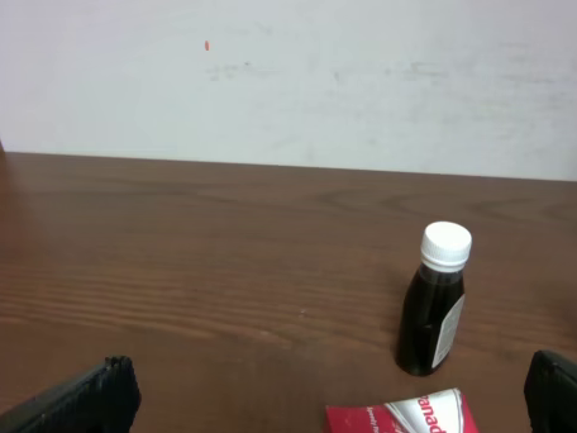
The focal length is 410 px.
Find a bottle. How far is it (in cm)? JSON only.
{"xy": [435, 295], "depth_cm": 26.8}
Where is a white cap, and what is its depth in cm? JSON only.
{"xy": [447, 238], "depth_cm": 25.6}
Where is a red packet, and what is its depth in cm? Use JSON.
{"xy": [418, 426], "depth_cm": 22.9}
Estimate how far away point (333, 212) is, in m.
0.508
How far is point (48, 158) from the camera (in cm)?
64.1
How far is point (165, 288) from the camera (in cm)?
38.1
